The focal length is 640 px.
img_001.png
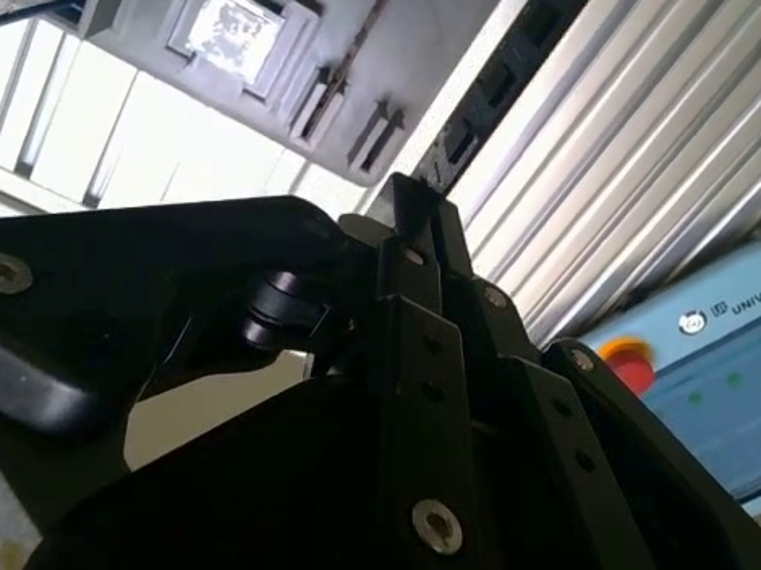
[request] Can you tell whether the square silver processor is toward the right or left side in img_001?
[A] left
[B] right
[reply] [A] left
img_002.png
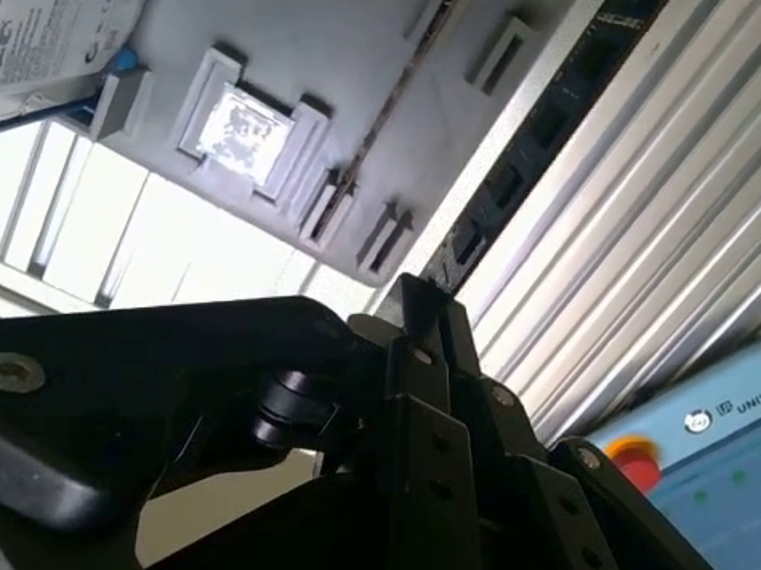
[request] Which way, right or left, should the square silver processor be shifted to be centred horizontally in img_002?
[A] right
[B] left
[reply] [A] right
